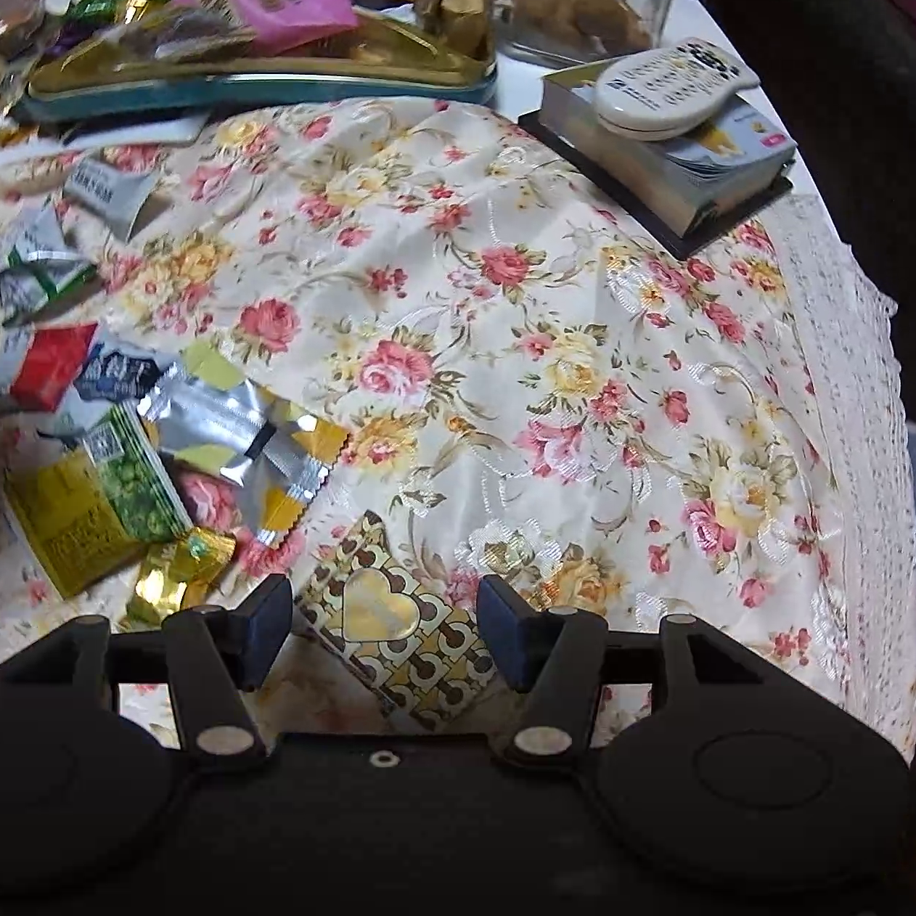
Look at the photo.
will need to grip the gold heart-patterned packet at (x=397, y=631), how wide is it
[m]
Something like 0.039 m.
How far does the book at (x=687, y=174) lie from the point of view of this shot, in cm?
It's roughly 20.3 cm from the lens.
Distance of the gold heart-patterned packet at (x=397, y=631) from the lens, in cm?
About 17.6 cm from the camera.
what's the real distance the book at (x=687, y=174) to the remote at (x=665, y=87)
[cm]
They're about 4.7 cm apart.
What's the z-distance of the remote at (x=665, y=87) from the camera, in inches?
The camera is 7.6 in from the remote at (x=665, y=87).
